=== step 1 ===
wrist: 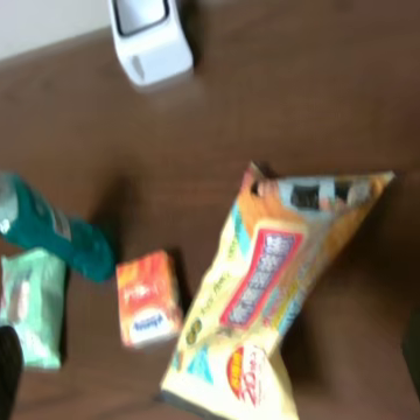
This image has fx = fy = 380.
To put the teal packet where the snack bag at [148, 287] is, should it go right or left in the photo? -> right
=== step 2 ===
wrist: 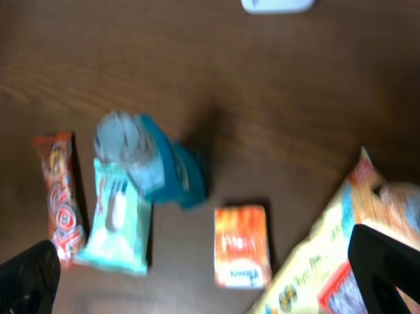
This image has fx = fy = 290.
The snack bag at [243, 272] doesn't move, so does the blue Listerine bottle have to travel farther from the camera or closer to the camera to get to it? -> farther
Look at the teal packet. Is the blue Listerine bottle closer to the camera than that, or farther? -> closer
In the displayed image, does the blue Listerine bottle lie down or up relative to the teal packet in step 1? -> up
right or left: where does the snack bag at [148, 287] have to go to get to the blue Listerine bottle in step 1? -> left
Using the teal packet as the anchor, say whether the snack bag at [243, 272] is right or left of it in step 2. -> right
